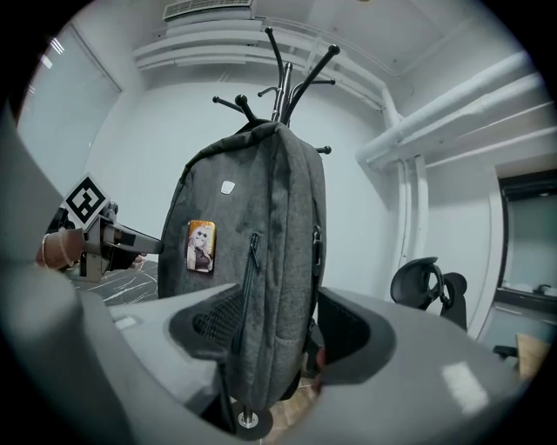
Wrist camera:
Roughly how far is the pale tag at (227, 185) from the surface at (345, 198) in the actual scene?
1196 mm
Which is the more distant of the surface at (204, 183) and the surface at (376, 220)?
the surface at (376, 220)
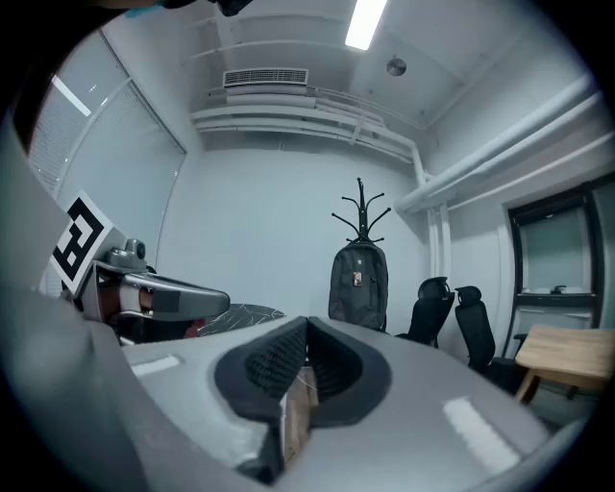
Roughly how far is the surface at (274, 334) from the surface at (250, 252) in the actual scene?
1508 mm
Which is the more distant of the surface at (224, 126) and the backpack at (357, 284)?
the surface at (224, 126)
